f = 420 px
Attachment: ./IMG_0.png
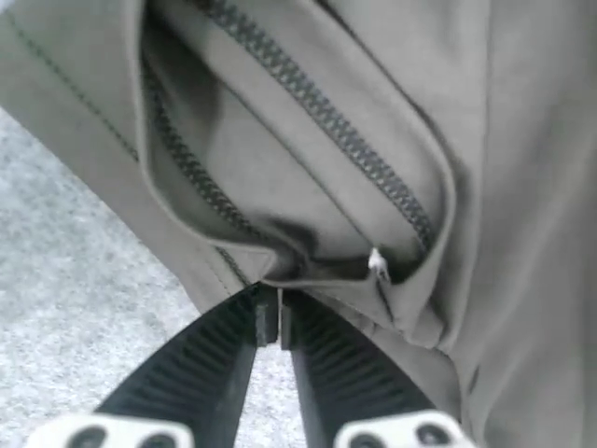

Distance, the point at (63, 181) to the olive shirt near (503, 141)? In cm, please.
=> About 12.3 centimeters.
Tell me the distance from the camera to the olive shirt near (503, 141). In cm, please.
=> Depth: 11.1 centimeters.
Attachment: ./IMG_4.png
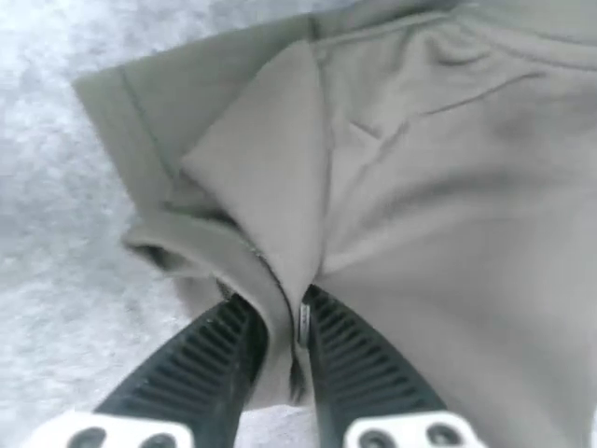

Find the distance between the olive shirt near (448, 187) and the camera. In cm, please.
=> Looks like 16.6 centimeters.
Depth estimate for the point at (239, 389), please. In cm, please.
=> The depth is 9.9 centimeters.
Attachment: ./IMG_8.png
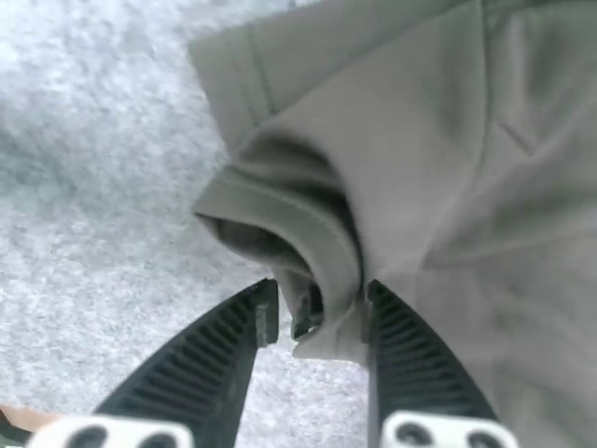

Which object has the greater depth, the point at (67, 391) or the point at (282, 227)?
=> I'd go with the point at (67, 391).
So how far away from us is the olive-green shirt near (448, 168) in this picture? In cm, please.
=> Around 13.4 centimeters.
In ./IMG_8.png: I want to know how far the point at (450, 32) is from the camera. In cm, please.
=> Estimated at 11.6 centimeters.
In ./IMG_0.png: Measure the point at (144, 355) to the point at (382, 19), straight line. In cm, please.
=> 14.3 centimeters
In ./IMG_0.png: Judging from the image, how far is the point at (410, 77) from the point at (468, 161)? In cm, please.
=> It comes to 2.8 centimeters.
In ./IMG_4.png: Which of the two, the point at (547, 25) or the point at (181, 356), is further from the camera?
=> It would be the point at (547, 25).
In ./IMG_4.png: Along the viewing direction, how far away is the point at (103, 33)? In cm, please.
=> That's 14.6 centimeters.
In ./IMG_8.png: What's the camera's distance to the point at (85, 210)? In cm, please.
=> I'd say 14.9 centimeters.
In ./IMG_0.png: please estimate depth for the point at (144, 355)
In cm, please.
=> The point at (144, 355) sits about 16.3 centimeters away.
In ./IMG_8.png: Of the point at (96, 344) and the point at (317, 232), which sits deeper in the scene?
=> I think the point at (96, 344).
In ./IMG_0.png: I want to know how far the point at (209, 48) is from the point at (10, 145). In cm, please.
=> Straight line: 6.5 centimeters.
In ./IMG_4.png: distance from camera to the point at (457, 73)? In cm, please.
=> The depth is 15.3 centimeters.
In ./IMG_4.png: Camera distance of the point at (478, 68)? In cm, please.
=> The camera is 15.4 centimeters from the point at (478, 68).
